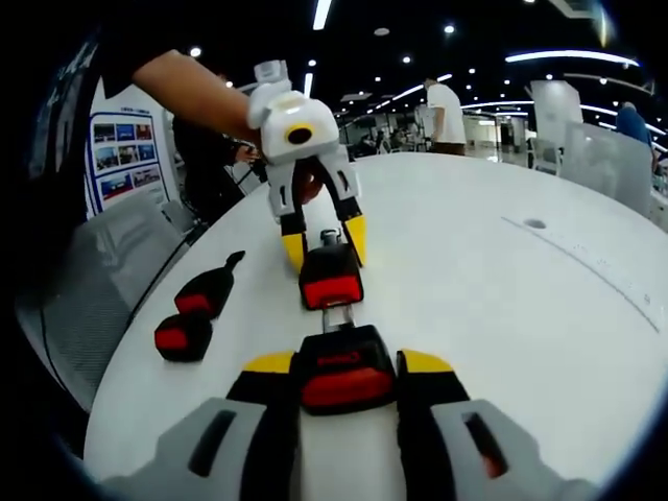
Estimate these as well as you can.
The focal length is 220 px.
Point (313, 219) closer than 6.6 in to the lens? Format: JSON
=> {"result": false}
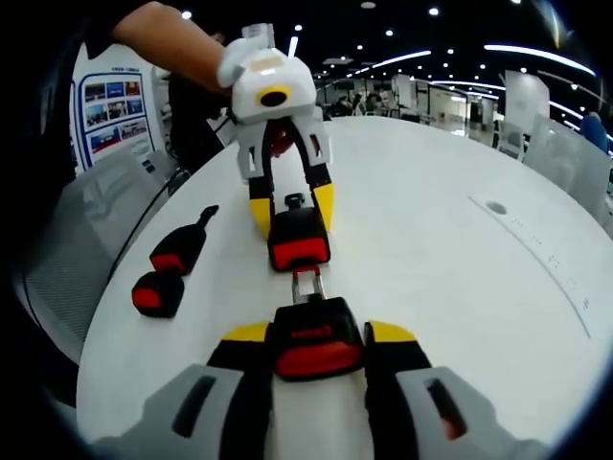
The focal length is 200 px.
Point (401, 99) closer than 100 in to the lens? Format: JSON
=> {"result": false}
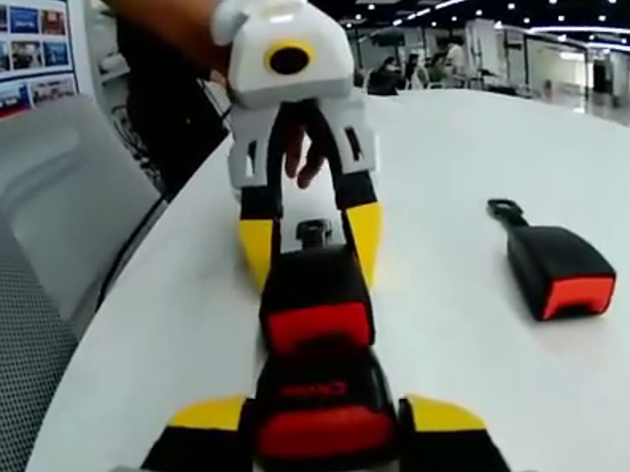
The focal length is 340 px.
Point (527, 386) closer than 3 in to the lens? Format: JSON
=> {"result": false}
